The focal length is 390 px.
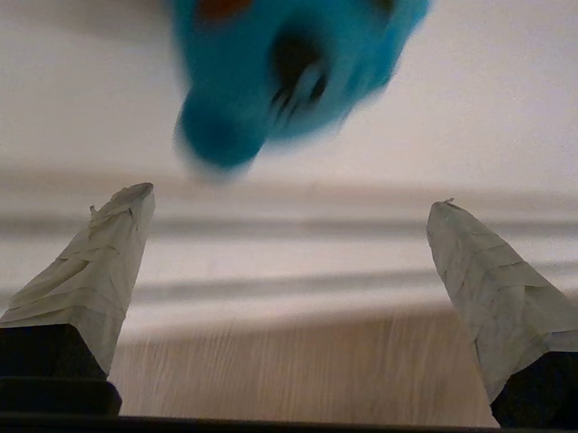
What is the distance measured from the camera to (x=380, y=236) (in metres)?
0.323

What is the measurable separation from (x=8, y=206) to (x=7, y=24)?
0.298 ft

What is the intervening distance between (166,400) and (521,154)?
15.55 inches

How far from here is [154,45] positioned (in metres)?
0.207

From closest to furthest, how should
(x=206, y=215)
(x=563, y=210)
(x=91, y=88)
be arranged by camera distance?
(x=91, y=88) < (x=206, y=215) < (x=563, y=210)

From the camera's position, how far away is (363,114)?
28.1 centimetres

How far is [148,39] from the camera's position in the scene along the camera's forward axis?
0.674 ft

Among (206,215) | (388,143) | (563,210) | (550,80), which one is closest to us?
(206,215)

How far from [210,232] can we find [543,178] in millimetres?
327

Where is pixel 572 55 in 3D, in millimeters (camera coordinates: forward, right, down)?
(362, 246, -141)

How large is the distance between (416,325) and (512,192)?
194 millimetres

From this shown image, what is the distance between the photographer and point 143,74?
8.23 inches

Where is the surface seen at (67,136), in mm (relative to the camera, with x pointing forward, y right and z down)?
(201, -119, -43)

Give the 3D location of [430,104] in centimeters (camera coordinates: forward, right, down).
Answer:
(30.5, 10.5, -8.4)

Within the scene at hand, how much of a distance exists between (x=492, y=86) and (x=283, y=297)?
239mm

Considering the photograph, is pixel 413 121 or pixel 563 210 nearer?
pixel 413 121

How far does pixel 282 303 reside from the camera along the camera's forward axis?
0.926 ft

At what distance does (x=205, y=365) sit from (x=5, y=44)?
0.296 m

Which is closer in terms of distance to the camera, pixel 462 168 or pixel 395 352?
pixel 462 168

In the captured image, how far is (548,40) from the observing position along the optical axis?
34.4cm

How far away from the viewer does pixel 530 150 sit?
37.2cm

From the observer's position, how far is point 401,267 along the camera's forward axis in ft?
1.098
